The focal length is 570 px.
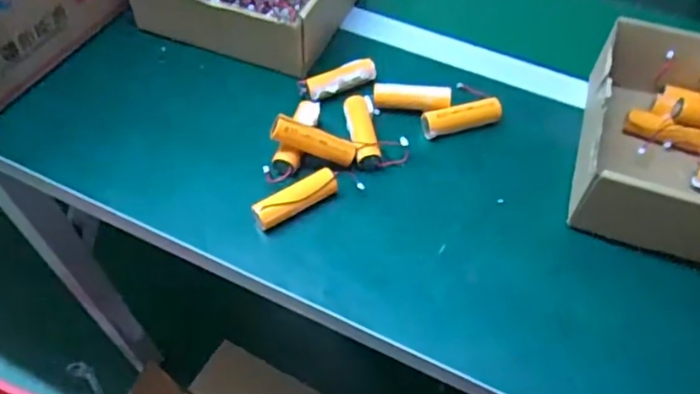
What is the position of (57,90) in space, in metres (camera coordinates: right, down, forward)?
(-0.285, -0.103, 0.555)

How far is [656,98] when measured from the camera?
1.742 ft

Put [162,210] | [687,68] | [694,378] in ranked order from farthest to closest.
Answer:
[687,68]
[162,210]
[694,378]

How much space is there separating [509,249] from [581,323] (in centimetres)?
7.5

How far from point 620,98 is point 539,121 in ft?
0.263

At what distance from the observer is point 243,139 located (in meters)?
0.531

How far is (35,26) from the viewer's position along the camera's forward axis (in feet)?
1.708

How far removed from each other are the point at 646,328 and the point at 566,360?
6.7cm

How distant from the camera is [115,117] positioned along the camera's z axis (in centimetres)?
54.9

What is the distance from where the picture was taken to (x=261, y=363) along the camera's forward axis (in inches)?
38.86

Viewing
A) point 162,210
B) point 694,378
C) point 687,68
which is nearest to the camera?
point 694,378

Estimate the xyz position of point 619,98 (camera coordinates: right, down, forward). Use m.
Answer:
(0.258, -0.094, 0.545)

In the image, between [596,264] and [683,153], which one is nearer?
[596,264]

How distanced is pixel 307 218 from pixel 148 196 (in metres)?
0.143

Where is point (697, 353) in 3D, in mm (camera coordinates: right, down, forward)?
(252, 114, 413)

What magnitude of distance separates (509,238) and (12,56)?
46.3 cm

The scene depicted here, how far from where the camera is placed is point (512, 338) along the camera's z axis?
0.423 metres

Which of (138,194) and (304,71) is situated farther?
(304,71)

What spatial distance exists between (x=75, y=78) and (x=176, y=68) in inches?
3.85

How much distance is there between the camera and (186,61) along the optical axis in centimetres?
58.6

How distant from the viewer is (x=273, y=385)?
3.219ft

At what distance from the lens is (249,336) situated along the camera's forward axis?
38.92 inches

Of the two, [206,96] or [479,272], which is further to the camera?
[206,96]
